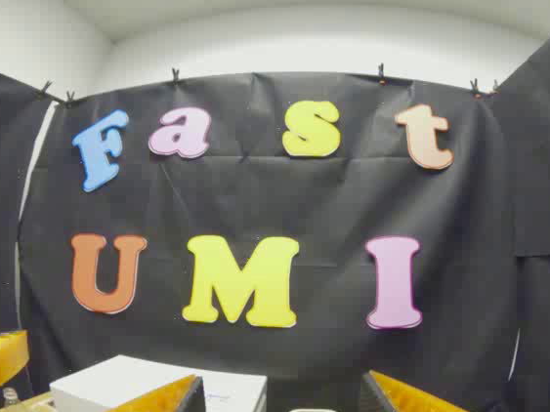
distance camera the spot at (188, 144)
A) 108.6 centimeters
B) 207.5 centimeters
A) 108.6 centimeters
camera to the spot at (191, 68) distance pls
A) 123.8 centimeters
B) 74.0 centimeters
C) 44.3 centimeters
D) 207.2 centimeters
A) 123.8 centimeters
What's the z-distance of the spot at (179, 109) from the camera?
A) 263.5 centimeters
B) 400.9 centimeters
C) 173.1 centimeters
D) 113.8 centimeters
D) 113.8 centimeters
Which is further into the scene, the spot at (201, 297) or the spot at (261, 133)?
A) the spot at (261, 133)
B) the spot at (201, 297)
A) the spot at (261, 133)
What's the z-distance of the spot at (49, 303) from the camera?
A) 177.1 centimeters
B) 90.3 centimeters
B) 90.3 centimeters
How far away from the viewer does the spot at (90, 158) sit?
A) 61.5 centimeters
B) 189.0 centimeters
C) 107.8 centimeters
C) 107.8 centimeters
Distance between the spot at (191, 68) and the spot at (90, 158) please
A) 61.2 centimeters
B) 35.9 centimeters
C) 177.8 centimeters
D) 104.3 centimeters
A) 61.2 centimeters
